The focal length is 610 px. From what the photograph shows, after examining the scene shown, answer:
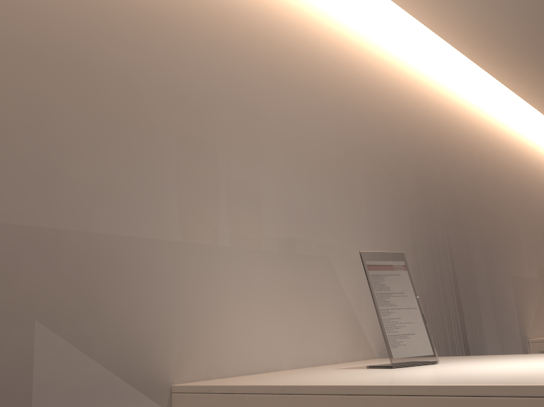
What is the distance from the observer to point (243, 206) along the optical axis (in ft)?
6.19

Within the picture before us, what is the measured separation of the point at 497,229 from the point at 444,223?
28.7 inches

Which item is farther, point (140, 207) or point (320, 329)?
point (320, 329)

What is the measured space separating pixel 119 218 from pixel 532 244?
3245mm

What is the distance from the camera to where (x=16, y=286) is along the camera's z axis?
50.9 inches

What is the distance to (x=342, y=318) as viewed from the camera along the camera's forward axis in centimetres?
218

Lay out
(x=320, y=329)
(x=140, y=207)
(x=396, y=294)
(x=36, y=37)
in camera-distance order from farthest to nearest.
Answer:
(x=320, y=329)
(x=396, y=294)
(x=140, y=207)
(x=36, y=37)

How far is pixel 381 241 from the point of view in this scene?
8.16ft

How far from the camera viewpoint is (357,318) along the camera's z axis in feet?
7.38

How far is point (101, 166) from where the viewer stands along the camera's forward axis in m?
1.51

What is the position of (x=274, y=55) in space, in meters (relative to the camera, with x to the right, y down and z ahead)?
(0.01, -0.53, 2.16)

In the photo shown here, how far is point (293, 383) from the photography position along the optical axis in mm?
1352

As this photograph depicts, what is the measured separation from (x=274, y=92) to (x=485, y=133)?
2.05m

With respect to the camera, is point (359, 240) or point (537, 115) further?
point (537, 115)

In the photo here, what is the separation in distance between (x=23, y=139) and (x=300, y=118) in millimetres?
1088

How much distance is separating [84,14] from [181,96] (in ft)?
1.15

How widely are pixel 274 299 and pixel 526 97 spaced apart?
2.76 m

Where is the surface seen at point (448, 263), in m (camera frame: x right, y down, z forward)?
(0.85, 0.29, 2.94)

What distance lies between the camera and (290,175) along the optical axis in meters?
2.10

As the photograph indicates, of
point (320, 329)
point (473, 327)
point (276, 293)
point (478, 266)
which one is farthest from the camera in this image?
point (478, 266)

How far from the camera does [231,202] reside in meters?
1.85

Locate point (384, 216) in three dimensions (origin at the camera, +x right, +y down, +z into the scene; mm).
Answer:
(472, 53, 2550)

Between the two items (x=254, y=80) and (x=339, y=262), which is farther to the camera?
(x=339, y=262)
